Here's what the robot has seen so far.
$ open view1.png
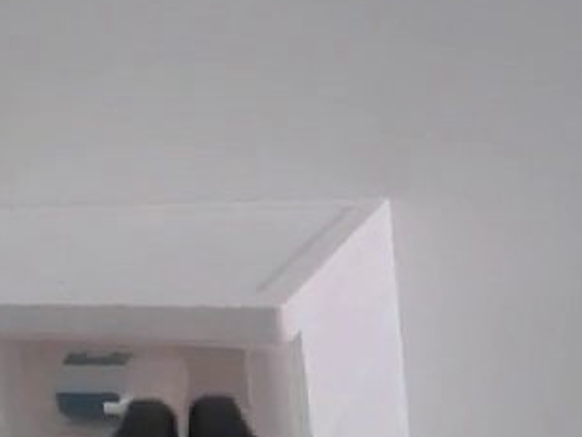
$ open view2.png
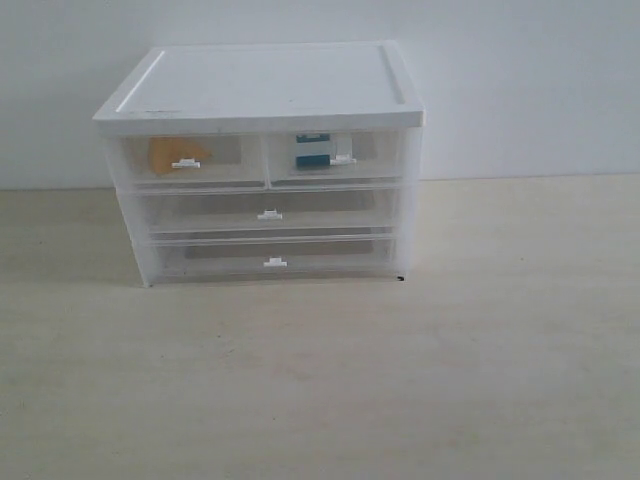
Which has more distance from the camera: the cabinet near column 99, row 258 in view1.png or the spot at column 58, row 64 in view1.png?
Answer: the spot at column 58, row 64 in view1.png
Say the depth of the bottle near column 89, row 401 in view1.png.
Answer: 19.4 inches
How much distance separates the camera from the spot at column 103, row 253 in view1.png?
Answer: 22.7 inches
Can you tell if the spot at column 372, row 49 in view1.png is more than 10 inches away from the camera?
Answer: yes
